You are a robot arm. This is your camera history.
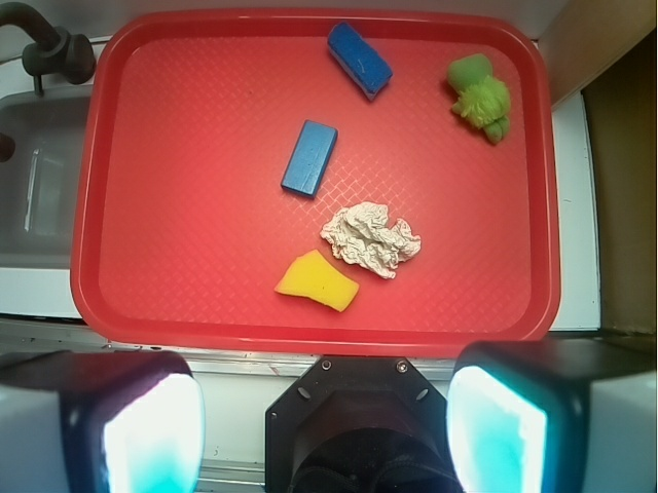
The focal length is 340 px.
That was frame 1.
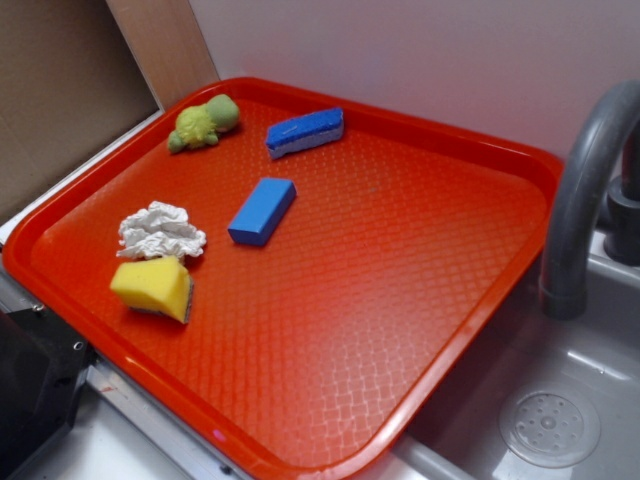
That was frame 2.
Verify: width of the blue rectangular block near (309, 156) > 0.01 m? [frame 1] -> yes
